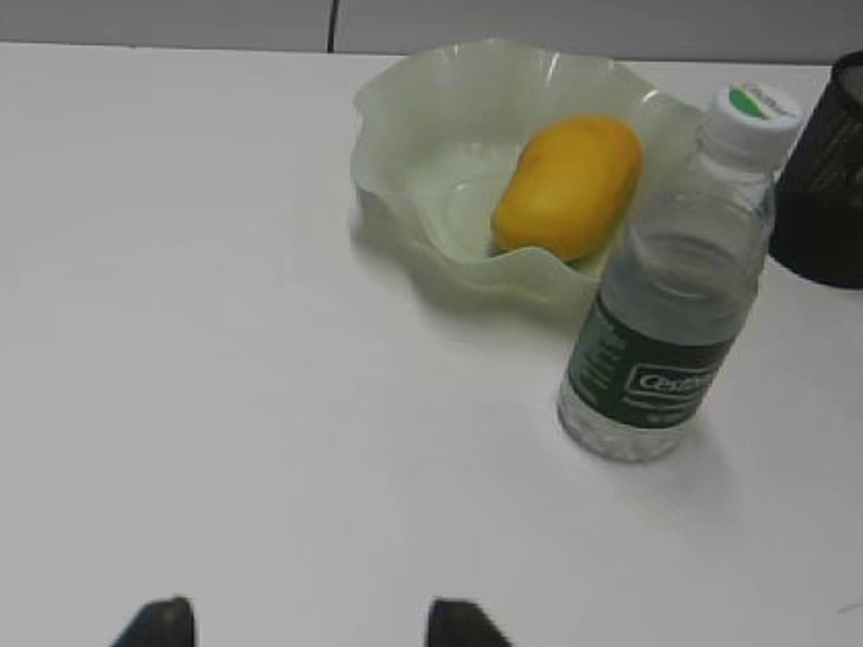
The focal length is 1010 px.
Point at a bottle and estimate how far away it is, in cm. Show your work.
Position in the image: (680, 283)
Edges: (595, 451), (775, 90)
Size in pixels = √((775 - 595)² + (451 - 90)²) = 403 px
Actual size ≈ 17.0 cm
Depth = focal length · actual size / size in pixels = 1010 · 17.0 / 403 = 42.6 cm
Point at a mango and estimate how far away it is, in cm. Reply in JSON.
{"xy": [569, 190], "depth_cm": 53.2}
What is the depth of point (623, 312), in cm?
41.8
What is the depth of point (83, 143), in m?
0.61
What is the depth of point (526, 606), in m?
0.41
